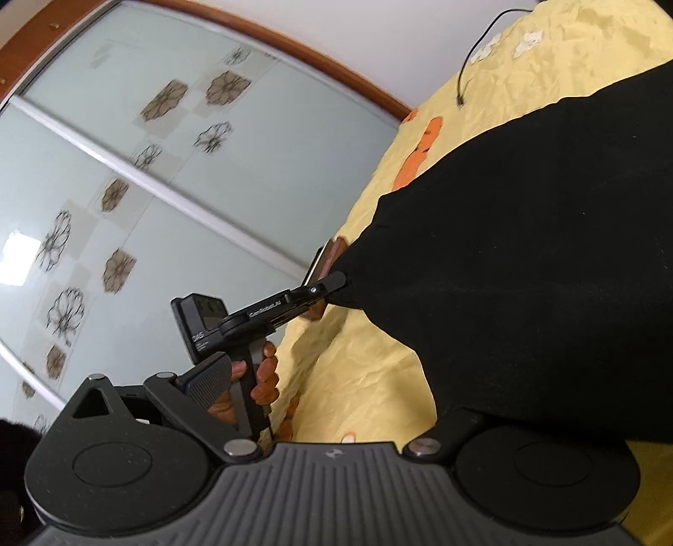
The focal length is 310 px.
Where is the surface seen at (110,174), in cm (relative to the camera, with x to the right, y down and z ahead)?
(-79.4, -38.1, 87.9)

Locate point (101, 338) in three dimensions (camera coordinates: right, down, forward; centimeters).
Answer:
(-80.1, 20.3, 86.4)

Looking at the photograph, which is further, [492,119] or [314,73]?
[314,73]

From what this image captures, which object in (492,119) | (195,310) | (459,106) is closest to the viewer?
(492,119)

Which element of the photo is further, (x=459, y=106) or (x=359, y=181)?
(x=359, y=181)

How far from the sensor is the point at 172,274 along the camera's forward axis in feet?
3.090

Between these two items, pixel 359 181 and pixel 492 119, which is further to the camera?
pixel 359 181

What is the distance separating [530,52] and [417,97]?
34.49 inches

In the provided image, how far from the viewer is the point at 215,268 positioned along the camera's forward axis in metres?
0.977

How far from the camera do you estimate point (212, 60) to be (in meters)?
0.988

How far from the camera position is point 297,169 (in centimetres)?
107.6

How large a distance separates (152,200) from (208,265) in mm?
311

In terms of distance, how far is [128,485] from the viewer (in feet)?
0.125

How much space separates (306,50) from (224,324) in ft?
4.029

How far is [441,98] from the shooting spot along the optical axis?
23.25 inches

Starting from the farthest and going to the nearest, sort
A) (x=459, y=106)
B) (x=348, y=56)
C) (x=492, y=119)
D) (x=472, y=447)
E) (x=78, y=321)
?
1. (x=348, y=56)
2. (x=78, y=321)
3. (x=459, y=106)
4. (x=492, y=119)
5. (x=472, y=447)

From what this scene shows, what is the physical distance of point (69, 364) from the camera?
810mm

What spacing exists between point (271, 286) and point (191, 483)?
0.988 meters

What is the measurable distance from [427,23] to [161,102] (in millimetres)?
987

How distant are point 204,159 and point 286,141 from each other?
1.008 feet

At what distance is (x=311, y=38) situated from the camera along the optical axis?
994 millimetres

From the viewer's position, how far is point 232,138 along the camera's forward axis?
100.4 cm

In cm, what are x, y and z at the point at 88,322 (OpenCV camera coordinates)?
(-85.2, 14.9, 85.2)
